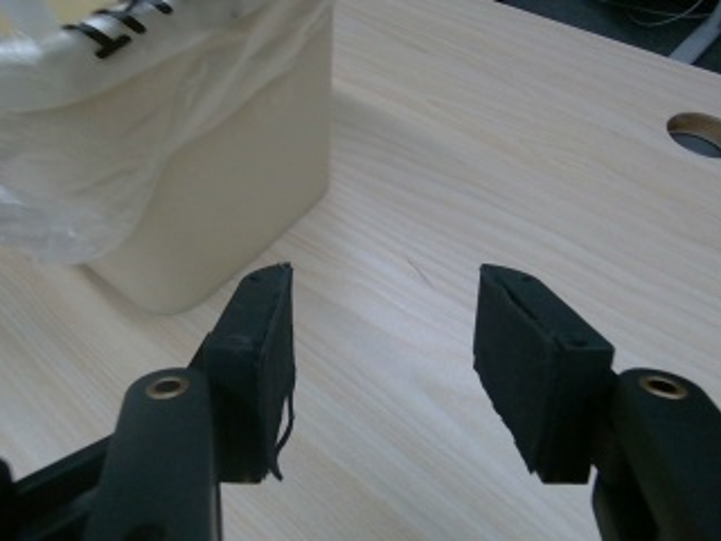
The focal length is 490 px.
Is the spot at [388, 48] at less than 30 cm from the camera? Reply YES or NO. NO
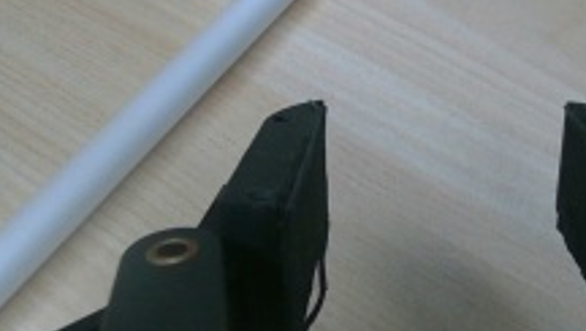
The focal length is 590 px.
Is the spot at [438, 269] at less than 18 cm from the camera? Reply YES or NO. YES
